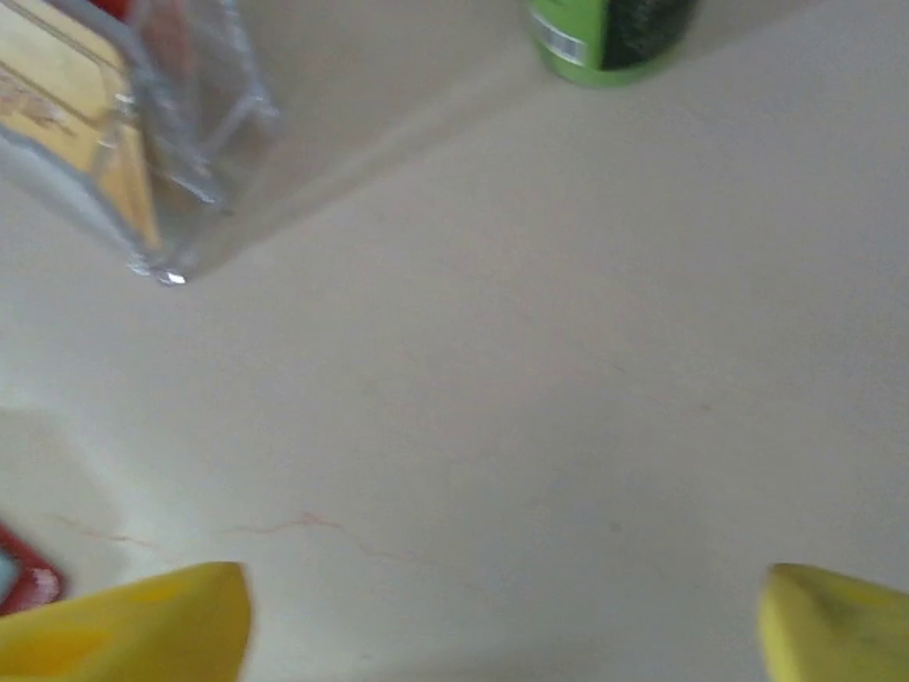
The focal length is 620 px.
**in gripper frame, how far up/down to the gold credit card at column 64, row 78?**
0.070 meters up.

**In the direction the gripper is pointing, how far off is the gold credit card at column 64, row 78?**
0.097 meters forward.

